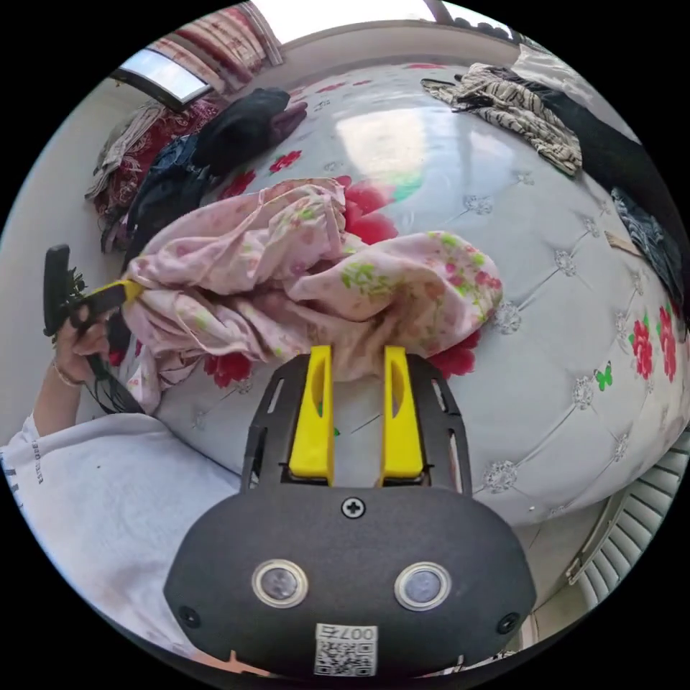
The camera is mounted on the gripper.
> please estimate depth for point (393, 439)
Measure in cm. Roughly is fine. Tell me briefly.
I'd estimate 7 cm.
> Given point (403, 445) and point (249, 407), return the one farther from the camera. Tell me briefly.
It would be point (249, 407).
> Along the viewing direction, how far away is point (424, 208)? Measure in cm. Roughly is fine. Tell me briefly.
It's about 18 cm away.
> How far does the camera sit from point (368, 444)? Measure in cm. Roughly is fine. Tell me briefly.
It's about 17 cm away.
> which is deeper point (404, 501) or point (473, 369)
Tell me briefly.
Point (473, 369) is further.
